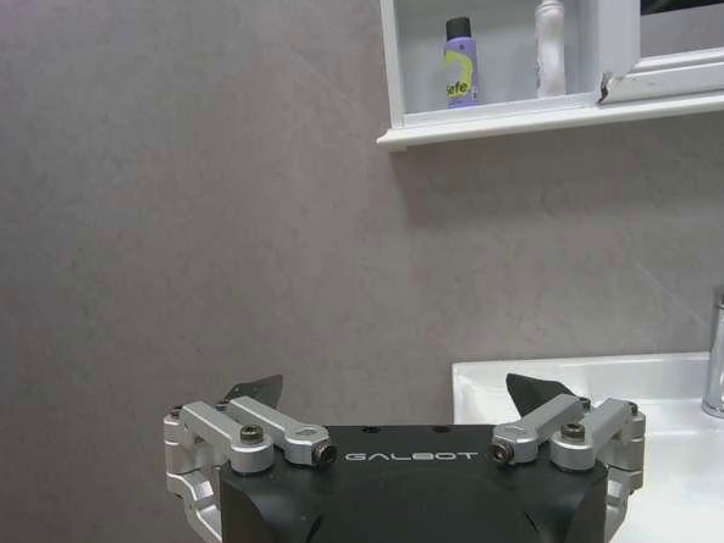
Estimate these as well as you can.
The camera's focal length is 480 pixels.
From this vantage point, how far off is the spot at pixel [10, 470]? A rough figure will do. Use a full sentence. Relative to the camera, the spot at pixel [10, 470] sits at a depth of 105 cm.
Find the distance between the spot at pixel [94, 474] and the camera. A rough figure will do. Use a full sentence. The camera is separated from the spot at pixel [94, 474] by 102 cm.
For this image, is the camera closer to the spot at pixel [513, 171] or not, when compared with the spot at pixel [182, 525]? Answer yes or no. yes
